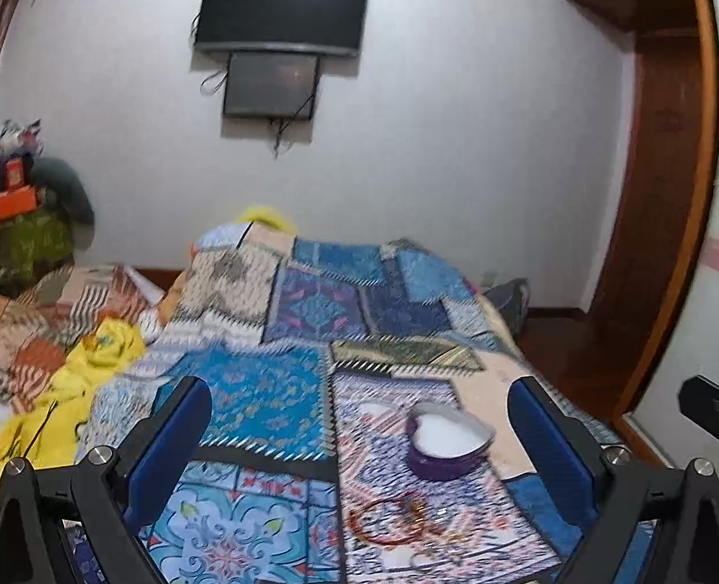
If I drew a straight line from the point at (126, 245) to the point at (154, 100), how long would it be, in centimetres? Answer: 71.0
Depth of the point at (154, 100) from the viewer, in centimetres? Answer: 123.1
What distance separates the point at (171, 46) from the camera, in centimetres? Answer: 113.9
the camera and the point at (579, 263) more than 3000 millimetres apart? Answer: No.
